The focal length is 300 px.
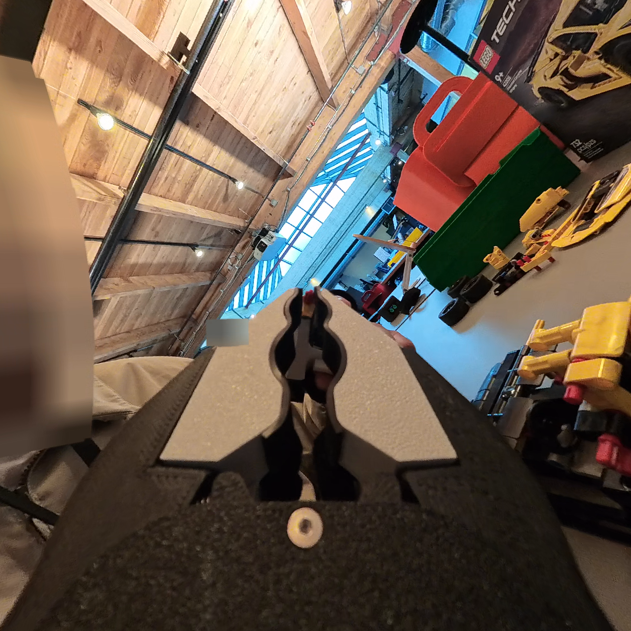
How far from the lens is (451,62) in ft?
16.675

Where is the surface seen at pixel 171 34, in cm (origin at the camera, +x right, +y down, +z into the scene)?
(-116.8, -226.7, 245.5)

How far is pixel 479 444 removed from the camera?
0.067 m

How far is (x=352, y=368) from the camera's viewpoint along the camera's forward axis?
87mm

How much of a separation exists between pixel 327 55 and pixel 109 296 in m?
4.316

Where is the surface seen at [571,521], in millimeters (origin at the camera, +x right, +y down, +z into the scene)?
(115, 94, 135)

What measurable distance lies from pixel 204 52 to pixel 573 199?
2.979m

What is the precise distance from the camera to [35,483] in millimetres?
255

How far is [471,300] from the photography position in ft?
1.538

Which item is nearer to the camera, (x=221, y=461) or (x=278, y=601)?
(x=278, y=601)

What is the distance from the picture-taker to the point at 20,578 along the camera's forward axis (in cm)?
21.0

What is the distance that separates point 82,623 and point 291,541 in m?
0.029

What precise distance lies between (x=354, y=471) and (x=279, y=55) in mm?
4730

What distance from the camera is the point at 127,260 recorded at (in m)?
3.855

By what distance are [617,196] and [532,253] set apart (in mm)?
104

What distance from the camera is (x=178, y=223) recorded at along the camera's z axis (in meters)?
4.155

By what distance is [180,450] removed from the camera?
0.211ft

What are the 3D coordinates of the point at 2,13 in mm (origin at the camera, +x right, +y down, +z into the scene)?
(-1379, -1322, 1324)
